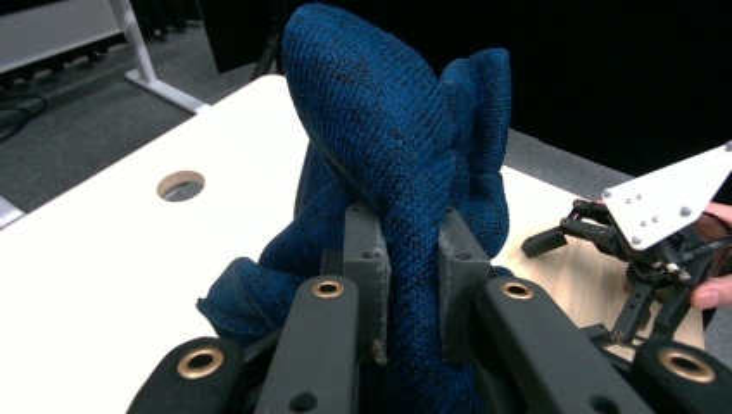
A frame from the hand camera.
Depth ordering question: the knit at <406, 181> in front of the spot at <63, 57> relative to the camera?
Options: No | Yes
-> Yes
How far does the spot at <130, 352> lie from the point of view of this shot?
Options: 65 mm | 598 mm | 285 mm | 136 mm
-> 285 mm
Which one is more in the foreground, the spot at <57, 28> or the spot at <460, 287>?
Options: the spot at <57, 28> | the spot at <460, 287>
-> the spot at <460, 287>
Depth estimate for the spot at <31, 357>, please.
Options: 134 mm | 277 mm
-> 277 mm
Report the point-to-point distance between the knit at <406, 181> and the spot at <130, 352>.
Options: 179 mm | 297 mm
-> 297 mm
i need the depth for the spot at <389, 71>
Options: 371 mm | 94 mm | 187 mm
-> 94 mm
What's the camera depth reading for the spot at <195, 332>?
Options: 504 mm | 179 mm | 300 mm
-> 300 mm
